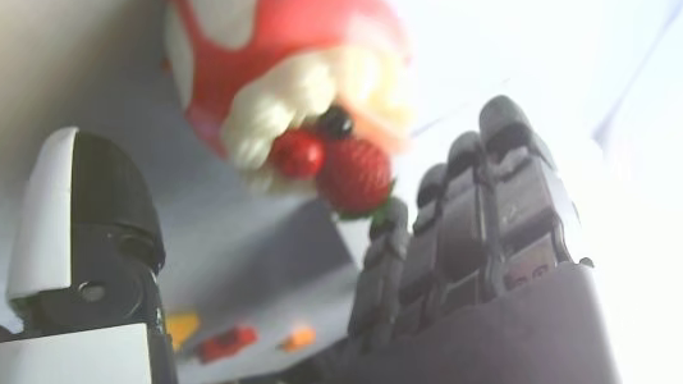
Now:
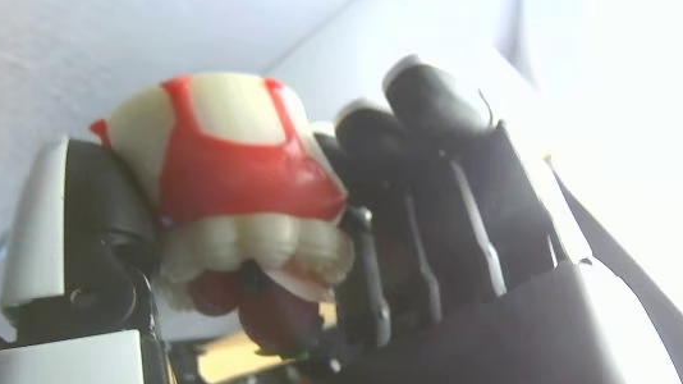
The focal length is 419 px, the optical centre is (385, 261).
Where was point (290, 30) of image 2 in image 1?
hidden
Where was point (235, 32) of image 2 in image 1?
hidden
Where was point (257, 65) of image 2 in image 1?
hidden
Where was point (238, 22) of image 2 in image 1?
hidden
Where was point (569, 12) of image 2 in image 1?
out of view
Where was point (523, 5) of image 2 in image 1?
[628, 103]
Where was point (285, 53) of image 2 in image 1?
hidden
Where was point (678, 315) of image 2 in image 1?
out of view
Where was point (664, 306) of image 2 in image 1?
out of view
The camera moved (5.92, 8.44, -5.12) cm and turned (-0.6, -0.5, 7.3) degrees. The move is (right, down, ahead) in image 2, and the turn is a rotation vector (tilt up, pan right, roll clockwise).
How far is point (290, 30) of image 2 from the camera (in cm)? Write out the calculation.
In image 1: hidden, so can't triangulate
Depth by eye ≈ 27.9 cm
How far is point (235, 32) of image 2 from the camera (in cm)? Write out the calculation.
In image 1: hidden, so can't triangulate
Depth by eye ≈ 25.8 cm
